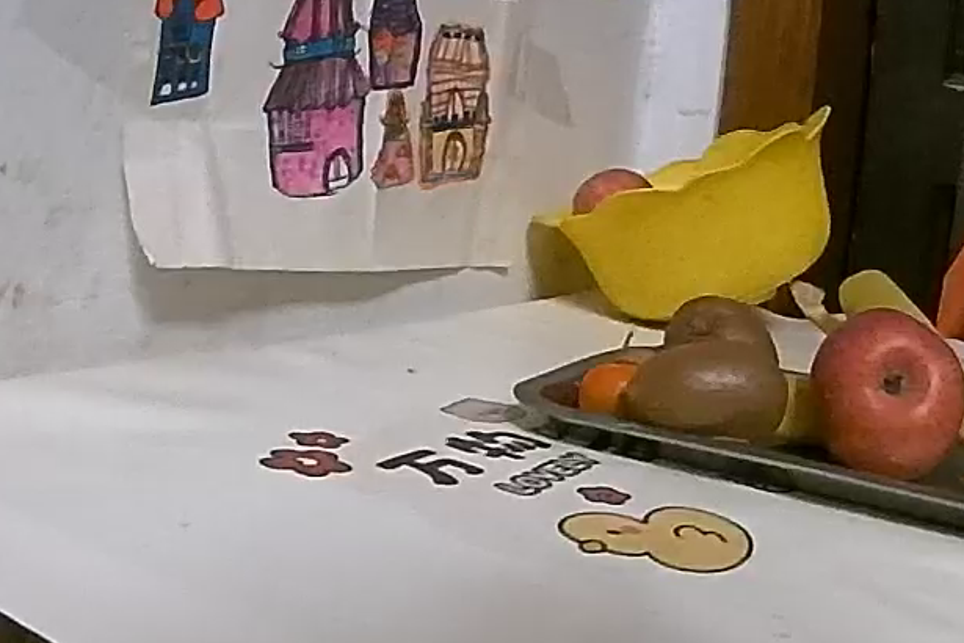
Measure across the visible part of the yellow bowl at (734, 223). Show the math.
Real size ≈ 16.8 cm
Edges: (599, 286), (821, 179)
Size in pixels = √((821 − 599)² + (286 − 179)²) = 246 px
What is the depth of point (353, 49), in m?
0.598
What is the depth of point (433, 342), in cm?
64.1
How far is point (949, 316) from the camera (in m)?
1.083
